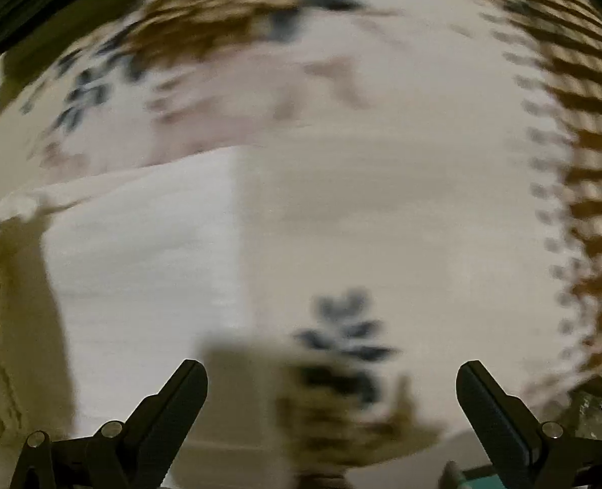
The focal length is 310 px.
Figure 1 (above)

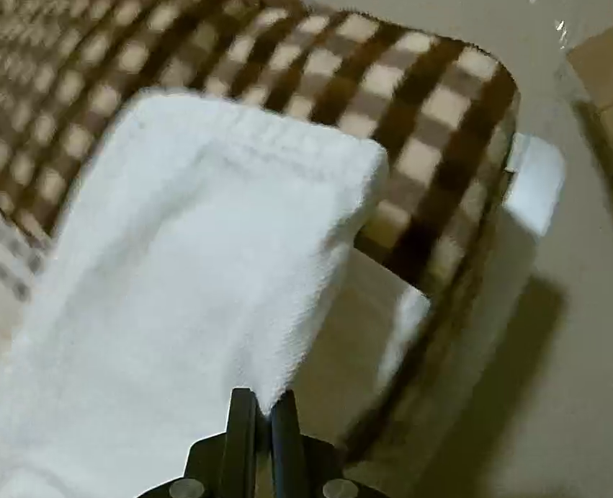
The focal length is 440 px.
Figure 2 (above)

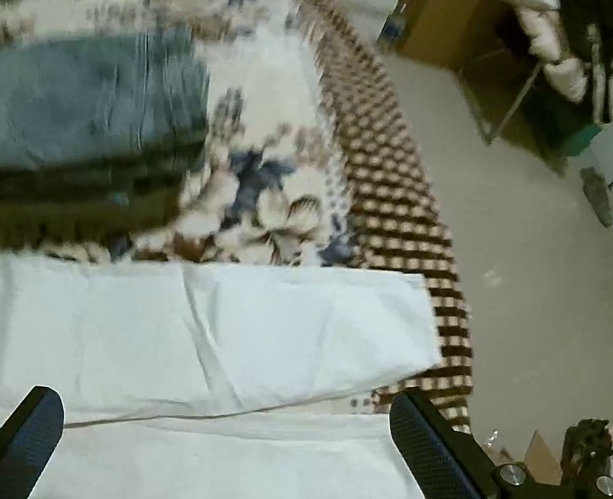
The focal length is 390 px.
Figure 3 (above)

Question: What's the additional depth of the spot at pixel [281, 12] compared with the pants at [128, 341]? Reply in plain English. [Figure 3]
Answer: The extra depth of the spot at pixel [281, 12] over the pants at [128, 341] is 10.4 inches.

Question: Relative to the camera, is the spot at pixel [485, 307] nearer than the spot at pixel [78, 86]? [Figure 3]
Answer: no

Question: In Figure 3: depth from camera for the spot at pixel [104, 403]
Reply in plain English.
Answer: The camera depth at the spot at pixel [104, 403] is 9.8 inches.

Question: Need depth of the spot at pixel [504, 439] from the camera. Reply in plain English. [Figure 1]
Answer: The camera is separated from the spot at pixel [504, 439] by 2.3 inches.

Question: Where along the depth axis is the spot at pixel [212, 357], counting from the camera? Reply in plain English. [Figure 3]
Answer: Looking through the camera, the spot at pixel [212, 357] is about 11.4 inches away.

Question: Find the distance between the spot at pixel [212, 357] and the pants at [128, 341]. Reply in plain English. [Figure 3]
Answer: Taking depth into account, the spot at pixel [212, 357] and the pants at [128, 341] are 2.6 inches apart.

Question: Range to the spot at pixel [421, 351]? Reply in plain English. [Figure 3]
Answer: Relative to the camera, the spot at pixel [421, 351] sits at a depth of 14.0 inches.

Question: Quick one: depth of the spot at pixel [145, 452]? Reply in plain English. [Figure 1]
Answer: The camera sees the spot at pixel [145, 452] at a depth of 2.4 inches.

